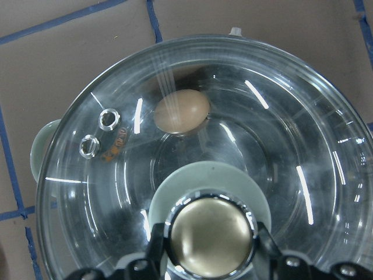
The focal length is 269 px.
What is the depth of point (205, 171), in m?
0.169
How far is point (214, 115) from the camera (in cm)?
27.3
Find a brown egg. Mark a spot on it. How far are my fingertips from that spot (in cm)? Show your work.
Where the fingertips would meet: pixel (208, 239), depth ≈ 16.0 cm
Brown egg: pixel (181, 110), depth ≈ 26.0 cm
Ahead = object depth - fingertip depth = 26.0 - 16.0 = 10.0 cm
Right of the fingertips ≈ -1.8 cm
Down from the fingertips ≈ -8.7 cm
Straight-line distance = sqrt(ahead^2 + right^2 + down^2) = sqrt(10.0^2 + (-1.8)^2 + (-8.7)^2) = 13.4 cm
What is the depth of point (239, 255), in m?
0.137
